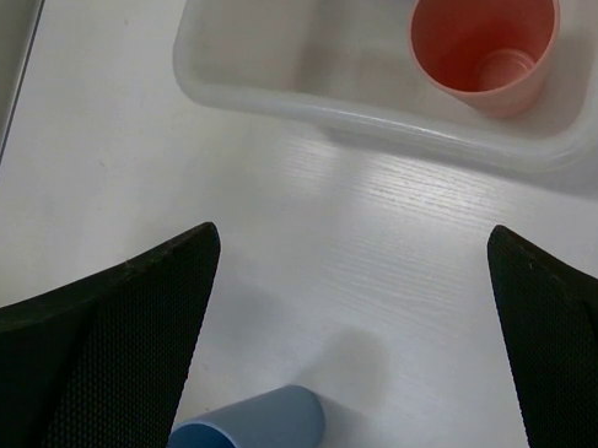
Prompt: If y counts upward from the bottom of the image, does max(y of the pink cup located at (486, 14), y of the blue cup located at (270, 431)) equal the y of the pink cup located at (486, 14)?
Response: yes

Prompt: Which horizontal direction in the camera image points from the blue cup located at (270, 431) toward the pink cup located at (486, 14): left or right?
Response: right

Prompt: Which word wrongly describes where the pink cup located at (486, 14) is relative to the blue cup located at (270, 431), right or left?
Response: left

